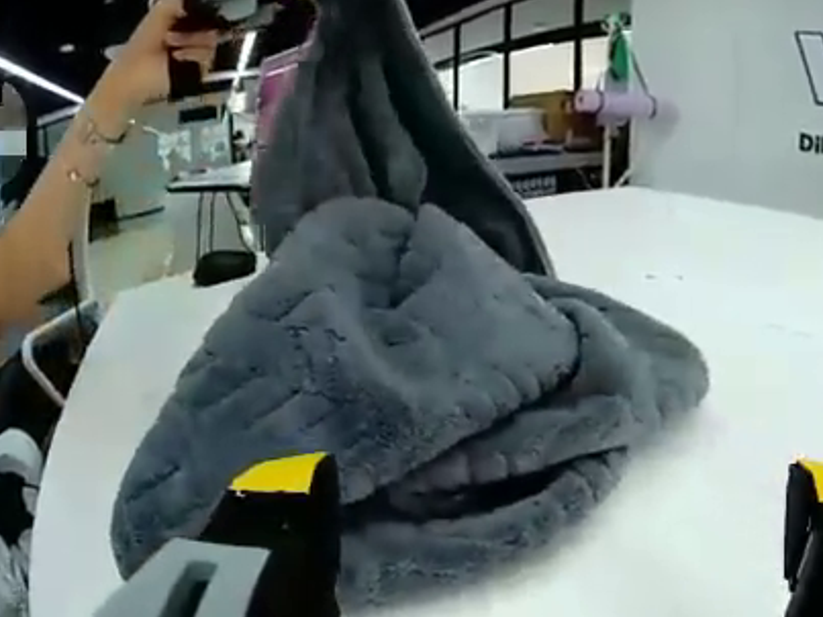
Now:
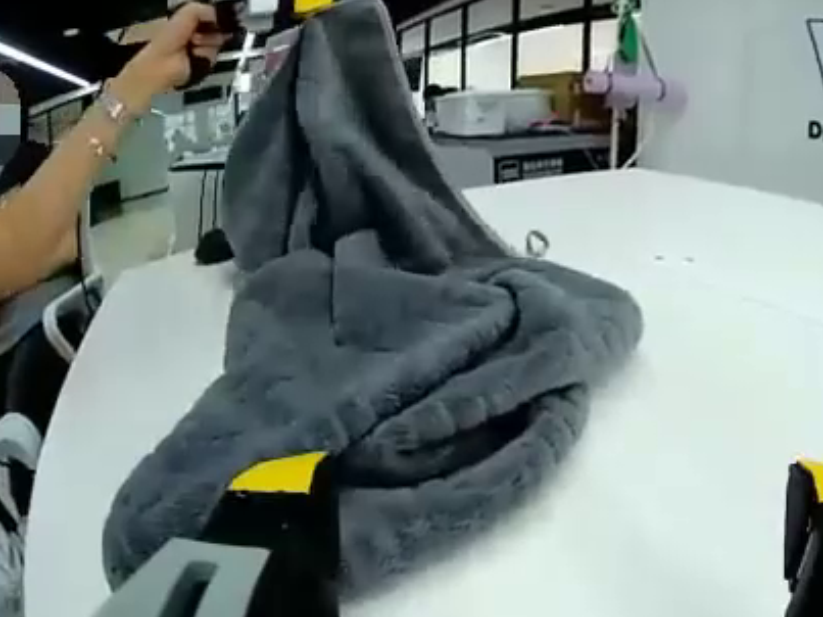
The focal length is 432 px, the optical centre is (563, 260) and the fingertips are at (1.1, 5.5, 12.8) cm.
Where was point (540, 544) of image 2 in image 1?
[568, 579]
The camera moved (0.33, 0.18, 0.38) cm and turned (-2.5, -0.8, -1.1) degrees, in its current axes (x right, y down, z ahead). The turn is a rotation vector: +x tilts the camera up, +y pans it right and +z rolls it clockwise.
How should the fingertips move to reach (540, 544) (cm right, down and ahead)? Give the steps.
Same point in image 1: (568, 579)
Lens distortion: too large to triangulate
Depth by eye ≈ 15.4 cm
Right of the camera ≈ -1.0 cm
Down from the camera ≈ 12.0 cm
From the fingertips = (right, down, depth) − fingertips = (-1.0, 12.0, 15.4) − (1.1, 5.5, 12.8) = (-2.1, 6.5, 2.6) cm
Is that point where the fingertips would close? no
